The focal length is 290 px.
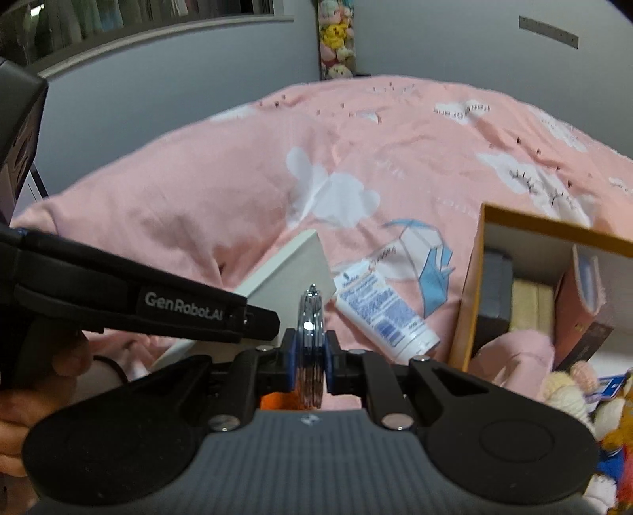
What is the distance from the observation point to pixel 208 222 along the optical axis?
24.6cm

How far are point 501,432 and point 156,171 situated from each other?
29.3cm

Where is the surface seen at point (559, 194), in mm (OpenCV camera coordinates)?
(404, -118, 348)

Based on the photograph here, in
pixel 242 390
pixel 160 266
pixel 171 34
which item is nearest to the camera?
pixel 242 390

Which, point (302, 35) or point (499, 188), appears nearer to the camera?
point (499, 188)

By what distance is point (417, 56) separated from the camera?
1.613 m

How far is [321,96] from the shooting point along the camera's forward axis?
769 mm

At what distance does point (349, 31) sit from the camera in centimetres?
164.5

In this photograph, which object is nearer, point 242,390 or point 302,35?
point 242,390

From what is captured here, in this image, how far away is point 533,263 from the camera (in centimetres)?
20.5

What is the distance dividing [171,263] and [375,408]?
0.208m

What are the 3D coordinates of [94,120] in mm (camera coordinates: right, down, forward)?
(-932, -623, 893)

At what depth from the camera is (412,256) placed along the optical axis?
0.291 meters

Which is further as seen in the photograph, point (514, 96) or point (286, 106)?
point (514, 96)

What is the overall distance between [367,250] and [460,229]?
4.69 inches

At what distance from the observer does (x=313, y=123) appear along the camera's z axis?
0.432 meters

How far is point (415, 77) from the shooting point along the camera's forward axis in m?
1.736

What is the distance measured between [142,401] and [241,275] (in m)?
0.233

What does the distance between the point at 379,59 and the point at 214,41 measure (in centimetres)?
123.0

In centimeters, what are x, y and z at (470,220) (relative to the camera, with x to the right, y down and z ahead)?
(19.5, -5.7, 32.7)

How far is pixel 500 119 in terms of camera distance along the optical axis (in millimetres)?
578

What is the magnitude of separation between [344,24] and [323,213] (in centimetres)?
210.2

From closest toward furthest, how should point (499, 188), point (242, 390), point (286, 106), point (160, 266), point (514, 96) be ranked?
point (242, 390)
point (160, 266)
point (499, 188)
point (286, 106)
point (514, 96)
